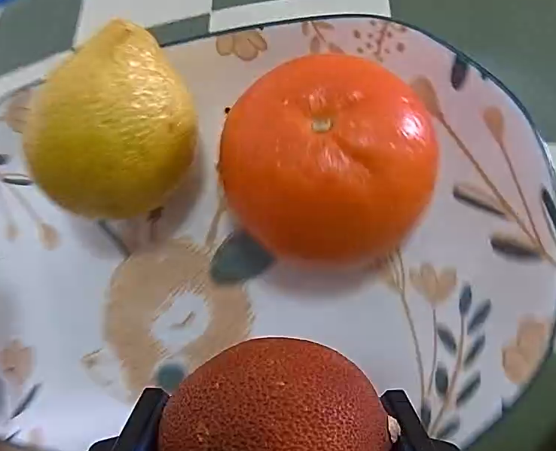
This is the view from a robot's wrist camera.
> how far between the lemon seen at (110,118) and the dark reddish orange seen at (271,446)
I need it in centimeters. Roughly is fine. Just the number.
10
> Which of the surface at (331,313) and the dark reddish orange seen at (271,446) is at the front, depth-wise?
dark reddish orange seen at (271,446)
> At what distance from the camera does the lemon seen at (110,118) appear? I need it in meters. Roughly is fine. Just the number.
0.12
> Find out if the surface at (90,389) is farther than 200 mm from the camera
No.
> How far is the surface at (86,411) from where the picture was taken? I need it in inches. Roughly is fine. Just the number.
6
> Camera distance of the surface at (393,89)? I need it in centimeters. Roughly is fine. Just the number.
12
